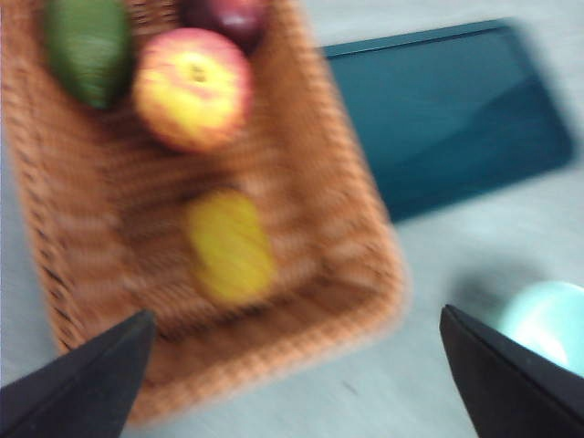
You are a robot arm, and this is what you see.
<question>In the camera's image, would moving the green avocado straight to the right head it toward the brown-yellow oval fruit near 234,264?</question>
<answer>yes</answer>
<question>Is pulling the brown-yellow oval fruit near 234,264 to the left in the photo a way to move it away from the green avocado?</question>
<answer>no</answer>
